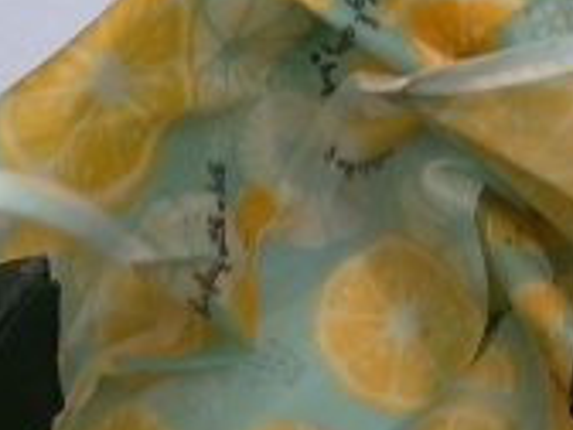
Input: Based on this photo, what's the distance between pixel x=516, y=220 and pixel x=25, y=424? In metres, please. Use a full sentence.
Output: The straight-line distance between pixel x=516, y=220 and pixel x=25, y=424 is 0.139 m.
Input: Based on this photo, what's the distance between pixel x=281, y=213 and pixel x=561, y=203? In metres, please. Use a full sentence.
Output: The straight-line distance between pixel x=281, y=213 and pixel x=561, y=203 is 0.080 m.
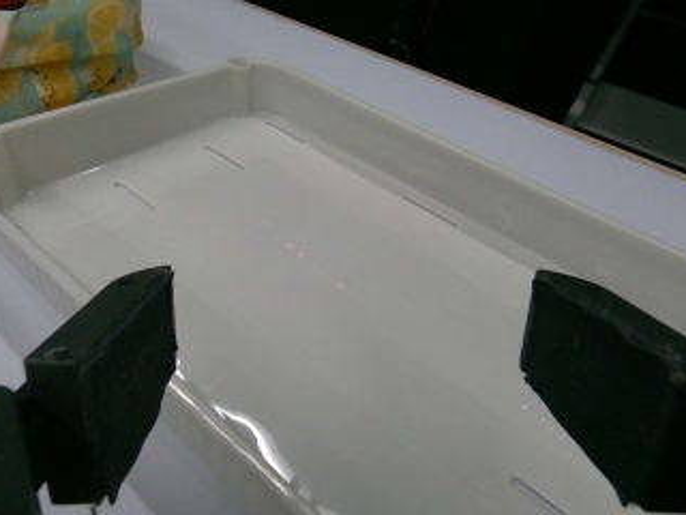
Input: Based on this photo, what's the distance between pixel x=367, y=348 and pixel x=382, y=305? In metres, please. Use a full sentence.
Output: The straight-line distance between pixel x=367, y=348 and pixel x=382, y=305 is 0.027 m.
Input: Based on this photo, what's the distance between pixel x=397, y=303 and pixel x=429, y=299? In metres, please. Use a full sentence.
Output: The straight-line distance between pixel x=397, y=303 and pixel x=429, y=299 is 0.017 m.
